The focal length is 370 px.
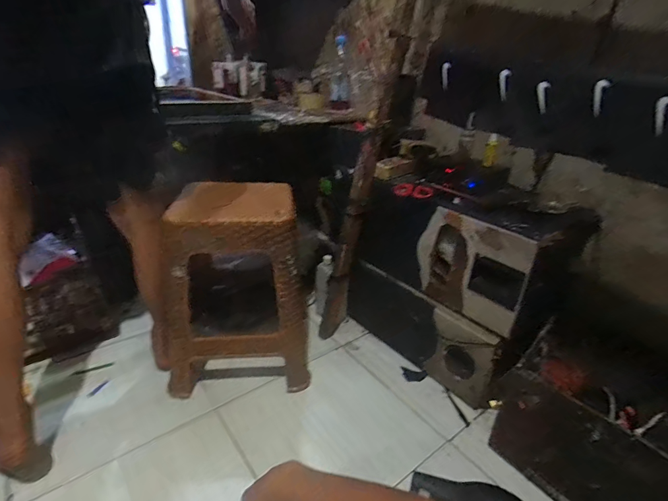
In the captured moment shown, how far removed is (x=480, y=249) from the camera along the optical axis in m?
0.831

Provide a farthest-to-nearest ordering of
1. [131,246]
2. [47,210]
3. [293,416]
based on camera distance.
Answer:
[47,210], [293,416], [131,246]

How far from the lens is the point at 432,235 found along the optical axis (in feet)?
3.011

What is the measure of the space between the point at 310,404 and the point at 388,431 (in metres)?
0.207

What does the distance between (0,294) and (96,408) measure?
36.8 centimetres

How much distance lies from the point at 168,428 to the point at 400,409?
570mm

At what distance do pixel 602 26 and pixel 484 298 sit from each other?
1.892 ft

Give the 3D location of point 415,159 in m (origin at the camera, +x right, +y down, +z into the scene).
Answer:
(0.234, -0.261, 1.070)

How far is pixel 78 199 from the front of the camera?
48.83 inches

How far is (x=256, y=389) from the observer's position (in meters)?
0.981

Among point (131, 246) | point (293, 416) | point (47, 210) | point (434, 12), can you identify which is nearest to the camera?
point (131, 246)

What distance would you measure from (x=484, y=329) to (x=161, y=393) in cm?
82.4

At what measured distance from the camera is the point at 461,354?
0.951 meters

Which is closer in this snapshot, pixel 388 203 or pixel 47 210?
pixel 388 203

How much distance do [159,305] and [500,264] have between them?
2.602 ft

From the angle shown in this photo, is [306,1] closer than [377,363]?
No

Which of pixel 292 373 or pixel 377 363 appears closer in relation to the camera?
pixel 292 373

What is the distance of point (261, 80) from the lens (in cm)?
153.5

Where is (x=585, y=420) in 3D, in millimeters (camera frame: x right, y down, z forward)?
(484, 327, 715)

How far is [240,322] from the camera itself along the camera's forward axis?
131.0cm

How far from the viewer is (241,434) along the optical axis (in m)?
0.870

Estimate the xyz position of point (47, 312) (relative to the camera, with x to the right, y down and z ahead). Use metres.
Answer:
(-0.750, 0.163, 0.969)

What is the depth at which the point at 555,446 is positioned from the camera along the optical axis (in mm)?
836
